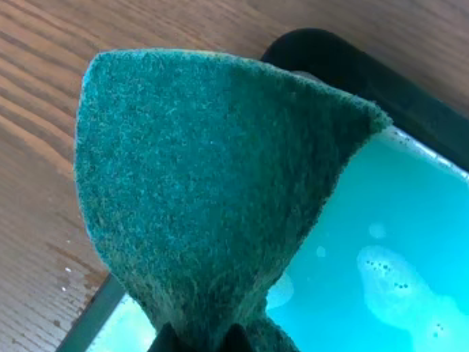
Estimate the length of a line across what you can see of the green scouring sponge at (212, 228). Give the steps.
True size ≈ 5.5 cm
Opposite edges: (191, 345), (244, 59)
Size in the image = √((244 − 191)² + (345 − 59)²) = 291 px
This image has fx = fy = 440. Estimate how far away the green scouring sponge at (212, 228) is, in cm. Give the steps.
Distance from the camera = focal length × true size / size in the image = 440 × 5.5 / 291 = 8.3 cm
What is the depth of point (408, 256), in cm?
23.6
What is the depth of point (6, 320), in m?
0.237
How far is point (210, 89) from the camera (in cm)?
8.3
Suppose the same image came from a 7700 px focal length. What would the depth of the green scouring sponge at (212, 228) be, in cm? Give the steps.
Distance from the camera = focal length × true size / size in the image = 7700 × 5.5 / 291 = 145.5 cm
